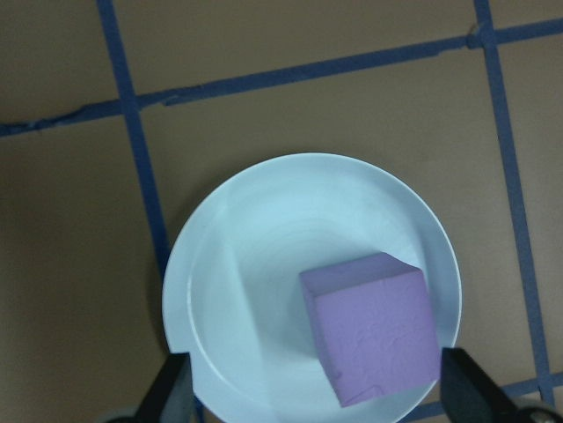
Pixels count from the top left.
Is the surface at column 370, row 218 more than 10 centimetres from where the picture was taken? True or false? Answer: True.
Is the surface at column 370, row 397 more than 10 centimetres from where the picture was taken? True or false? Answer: True.
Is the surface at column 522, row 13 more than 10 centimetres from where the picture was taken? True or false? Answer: True.
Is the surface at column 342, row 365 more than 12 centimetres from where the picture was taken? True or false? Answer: True.
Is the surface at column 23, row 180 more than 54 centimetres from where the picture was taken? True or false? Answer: False.
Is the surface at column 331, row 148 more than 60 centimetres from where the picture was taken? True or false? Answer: False.
